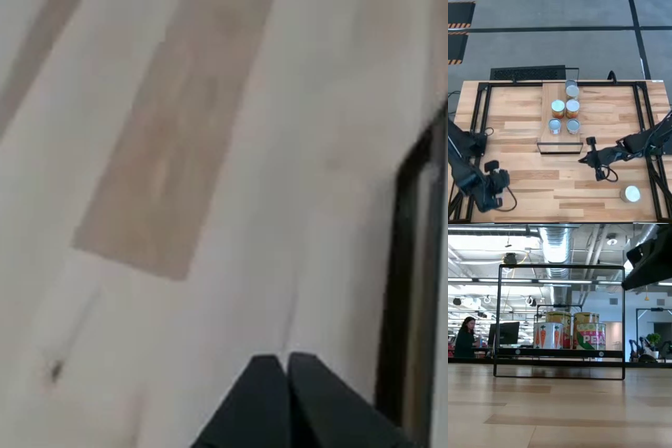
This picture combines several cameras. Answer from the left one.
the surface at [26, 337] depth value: 23.6 centimetres.
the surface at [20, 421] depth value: 21.9 centimetres.
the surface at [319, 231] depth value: 29.4 centimetres.
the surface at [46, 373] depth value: 23.1 centimetres.
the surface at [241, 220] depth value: 28.7 centimetres.
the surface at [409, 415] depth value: 24.0 centimetres.
